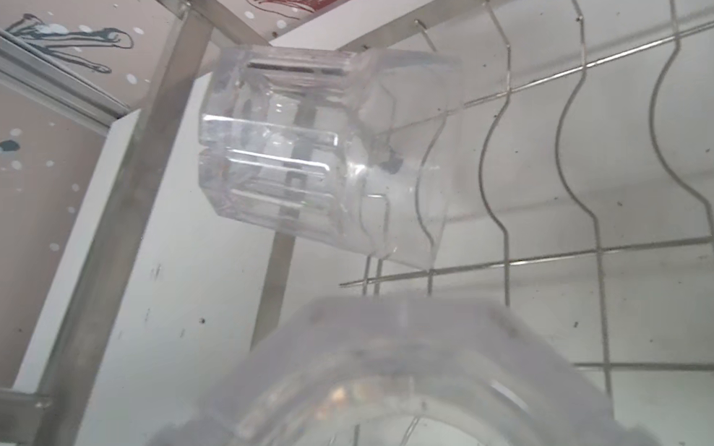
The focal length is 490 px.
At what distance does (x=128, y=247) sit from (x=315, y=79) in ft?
0.284

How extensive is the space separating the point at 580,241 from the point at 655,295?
38mm

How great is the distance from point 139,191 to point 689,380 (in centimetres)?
21.3

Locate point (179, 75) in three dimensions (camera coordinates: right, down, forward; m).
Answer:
(-0.071, -0.056, 0.204)

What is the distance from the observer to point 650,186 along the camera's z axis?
0.199m

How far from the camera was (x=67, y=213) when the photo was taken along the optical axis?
2.286 feet

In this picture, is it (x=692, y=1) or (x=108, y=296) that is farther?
(x=692, y=1)

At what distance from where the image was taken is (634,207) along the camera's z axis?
0.201 meters

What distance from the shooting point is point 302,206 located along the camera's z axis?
0.185 metres

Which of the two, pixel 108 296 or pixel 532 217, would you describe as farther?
pixel 532 217

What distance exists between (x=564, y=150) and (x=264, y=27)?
397 millimetres

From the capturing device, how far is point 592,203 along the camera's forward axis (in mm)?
214

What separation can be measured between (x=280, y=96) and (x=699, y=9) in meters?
0.198

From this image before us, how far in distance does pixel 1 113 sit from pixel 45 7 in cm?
15.5

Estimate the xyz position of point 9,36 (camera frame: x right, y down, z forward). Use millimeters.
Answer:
(-419, -214, 629)

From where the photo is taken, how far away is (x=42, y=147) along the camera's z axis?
0.680 metres

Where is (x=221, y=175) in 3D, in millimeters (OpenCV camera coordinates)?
(-48, -17, 184)

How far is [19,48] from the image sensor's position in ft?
2.095

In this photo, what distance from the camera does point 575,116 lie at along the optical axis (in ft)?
0.766

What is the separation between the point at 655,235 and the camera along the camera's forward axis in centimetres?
19.2
